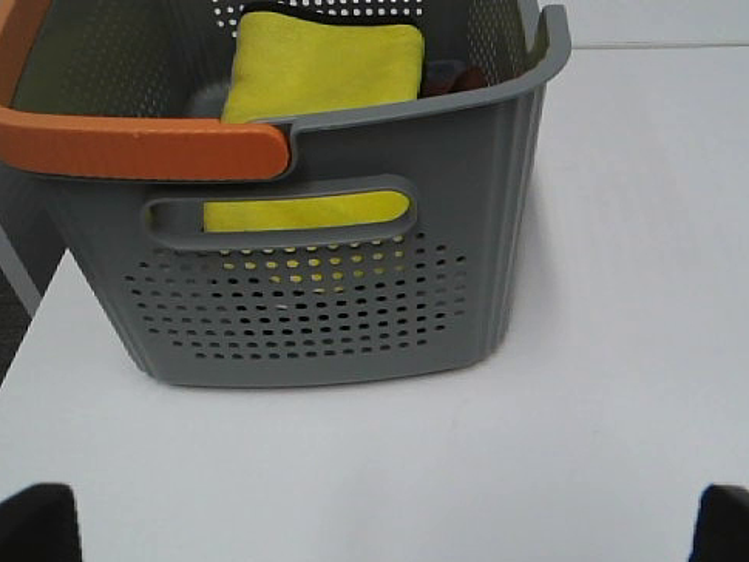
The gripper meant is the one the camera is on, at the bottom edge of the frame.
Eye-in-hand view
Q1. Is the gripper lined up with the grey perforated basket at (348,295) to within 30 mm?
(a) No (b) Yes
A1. a

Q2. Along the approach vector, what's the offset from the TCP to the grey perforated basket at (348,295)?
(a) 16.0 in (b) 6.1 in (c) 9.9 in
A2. c

